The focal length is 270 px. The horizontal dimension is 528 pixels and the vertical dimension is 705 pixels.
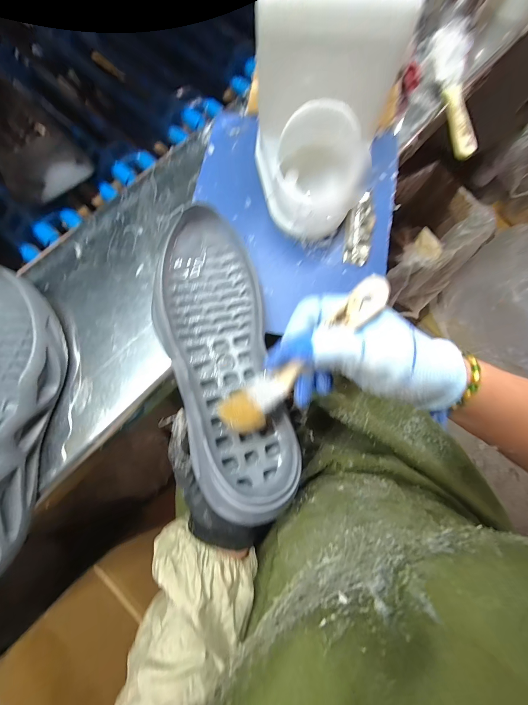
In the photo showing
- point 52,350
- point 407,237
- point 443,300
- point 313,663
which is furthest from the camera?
point 443,300

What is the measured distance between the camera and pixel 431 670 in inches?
4.42

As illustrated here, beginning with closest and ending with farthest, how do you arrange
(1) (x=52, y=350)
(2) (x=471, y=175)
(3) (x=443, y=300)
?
(1) (x=52, y=350) → (3) (x=443, y=300) → (2) (x=471, y=175)

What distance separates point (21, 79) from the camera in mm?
474

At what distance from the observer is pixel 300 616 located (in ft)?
0.532

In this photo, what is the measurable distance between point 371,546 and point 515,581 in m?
0.083

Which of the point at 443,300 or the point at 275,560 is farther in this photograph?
the point at 443,300

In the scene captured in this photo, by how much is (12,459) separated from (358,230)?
0.450m

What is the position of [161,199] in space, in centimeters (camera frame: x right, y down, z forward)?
(-13.9, -20.6, 36.8)

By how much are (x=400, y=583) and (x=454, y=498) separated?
24.8cm

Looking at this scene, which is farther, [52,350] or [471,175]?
[471,175]

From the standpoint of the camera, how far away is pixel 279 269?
344 mm

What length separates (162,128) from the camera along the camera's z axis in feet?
1.464

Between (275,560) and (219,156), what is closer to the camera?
(275,560)

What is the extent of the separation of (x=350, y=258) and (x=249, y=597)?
0.379 metres

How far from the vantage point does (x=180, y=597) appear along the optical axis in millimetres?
227

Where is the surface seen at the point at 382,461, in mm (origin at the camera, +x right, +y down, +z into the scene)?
(147, 135, 339)

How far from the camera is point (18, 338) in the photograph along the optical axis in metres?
0.307

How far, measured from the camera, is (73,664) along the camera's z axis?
1.158 ft

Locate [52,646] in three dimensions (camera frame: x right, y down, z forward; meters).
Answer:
(-0.269, 0.374, 0.347)

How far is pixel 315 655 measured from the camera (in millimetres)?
139

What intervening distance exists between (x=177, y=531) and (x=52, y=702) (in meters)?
0.272

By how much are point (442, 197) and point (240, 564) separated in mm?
1035
